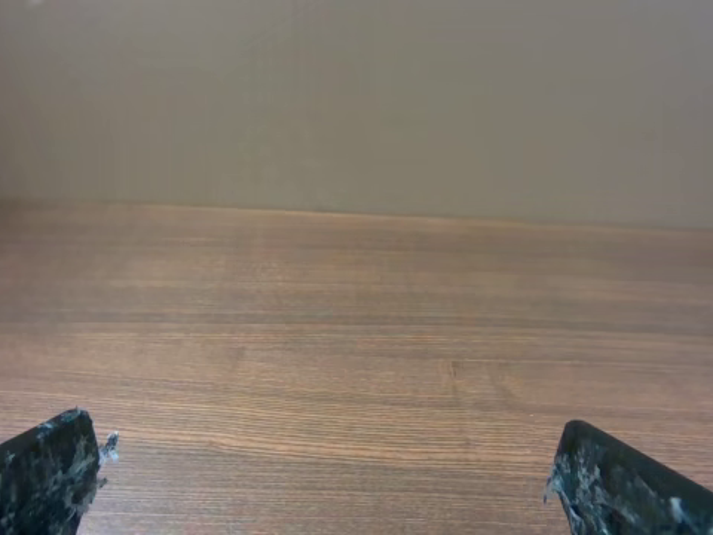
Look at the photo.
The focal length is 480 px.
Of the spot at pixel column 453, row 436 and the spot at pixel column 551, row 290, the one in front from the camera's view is the spot at pixel column 453, row 436.
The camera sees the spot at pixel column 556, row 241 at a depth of 23 inches.
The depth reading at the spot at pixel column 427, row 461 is 12 inches.
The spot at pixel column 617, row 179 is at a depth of 24 inches.
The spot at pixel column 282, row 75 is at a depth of 22 inches.
